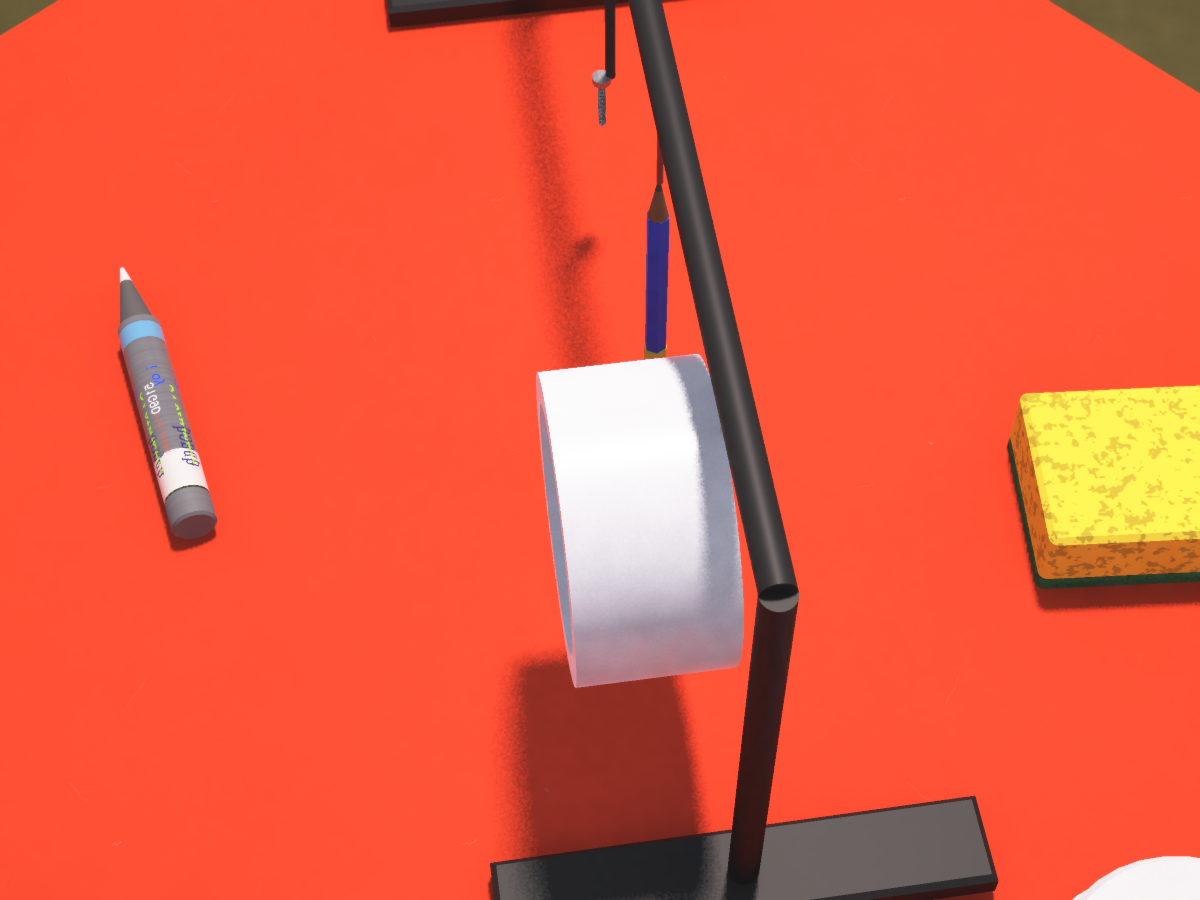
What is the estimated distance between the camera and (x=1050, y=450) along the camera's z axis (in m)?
0.70

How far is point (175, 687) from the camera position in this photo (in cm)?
68.5

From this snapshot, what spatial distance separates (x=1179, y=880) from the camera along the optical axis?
0.54 meters

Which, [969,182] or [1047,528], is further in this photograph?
[969,182]

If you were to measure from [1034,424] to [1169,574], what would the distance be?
71 millimetres

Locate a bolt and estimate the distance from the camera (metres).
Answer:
[601,83], 0.737 metres

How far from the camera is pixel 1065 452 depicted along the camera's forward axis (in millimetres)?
698

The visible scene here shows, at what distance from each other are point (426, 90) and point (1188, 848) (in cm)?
43.7

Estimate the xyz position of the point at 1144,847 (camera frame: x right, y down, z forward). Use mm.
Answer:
(178, 130, 648)

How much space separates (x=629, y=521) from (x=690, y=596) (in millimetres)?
28

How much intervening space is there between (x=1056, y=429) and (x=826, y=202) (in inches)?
6.17

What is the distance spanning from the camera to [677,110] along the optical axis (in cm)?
57.6

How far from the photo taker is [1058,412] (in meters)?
0.71

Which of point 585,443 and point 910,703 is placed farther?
point 910,703

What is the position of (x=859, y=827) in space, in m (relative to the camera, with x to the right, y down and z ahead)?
(0.084, 0.122, 0.640)

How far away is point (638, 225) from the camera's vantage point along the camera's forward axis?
802 mm

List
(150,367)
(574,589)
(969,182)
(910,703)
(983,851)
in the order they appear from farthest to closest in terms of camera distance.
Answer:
(969,182), (150,367), (910,703), (983,851), (574,589)

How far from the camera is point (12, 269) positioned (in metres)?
0.79
